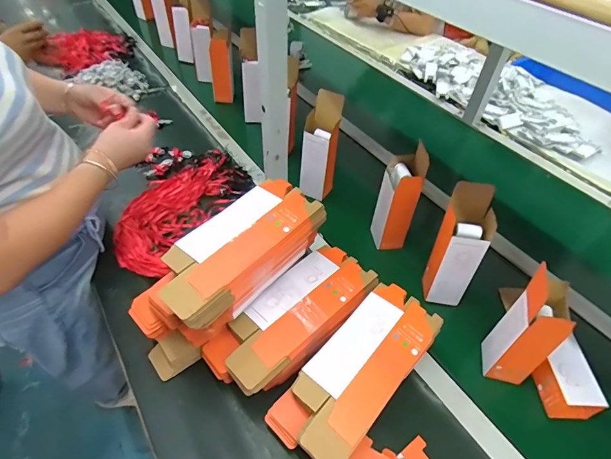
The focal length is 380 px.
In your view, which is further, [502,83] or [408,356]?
[502,83]

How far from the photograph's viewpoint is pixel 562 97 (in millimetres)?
1306

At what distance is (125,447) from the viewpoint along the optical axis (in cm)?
120.9

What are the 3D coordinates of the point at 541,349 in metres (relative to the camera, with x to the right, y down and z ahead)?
(0.344, 0.175, 0.552)

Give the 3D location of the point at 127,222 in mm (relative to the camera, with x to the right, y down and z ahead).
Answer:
(-375, -16, 795)

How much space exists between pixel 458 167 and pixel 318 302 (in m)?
1.009

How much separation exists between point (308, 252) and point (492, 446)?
41.5 cm

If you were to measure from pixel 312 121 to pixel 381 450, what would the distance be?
0.629 m

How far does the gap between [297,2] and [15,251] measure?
1977 mm

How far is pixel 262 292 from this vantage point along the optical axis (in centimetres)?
61.5

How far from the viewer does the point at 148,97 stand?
122.7cm

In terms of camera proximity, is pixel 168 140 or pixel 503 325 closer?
pixel 503 325

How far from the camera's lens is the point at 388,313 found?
1.963ft

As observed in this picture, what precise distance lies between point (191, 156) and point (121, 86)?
429 mm

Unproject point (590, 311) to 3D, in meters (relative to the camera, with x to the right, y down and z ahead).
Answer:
(0.518, 0.150, 0.688)

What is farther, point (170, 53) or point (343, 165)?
point (170, 53)

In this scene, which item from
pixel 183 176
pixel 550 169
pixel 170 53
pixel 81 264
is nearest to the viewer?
pixel 81 264

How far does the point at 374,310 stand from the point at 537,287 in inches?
8.97

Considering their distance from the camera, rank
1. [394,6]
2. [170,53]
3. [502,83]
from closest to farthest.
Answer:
[502,83]
[170,53]
[394,6]

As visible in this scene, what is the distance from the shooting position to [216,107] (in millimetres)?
1253

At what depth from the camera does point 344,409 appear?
0.500 meters

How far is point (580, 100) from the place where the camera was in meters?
1.299

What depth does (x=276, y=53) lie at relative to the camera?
66.3cm
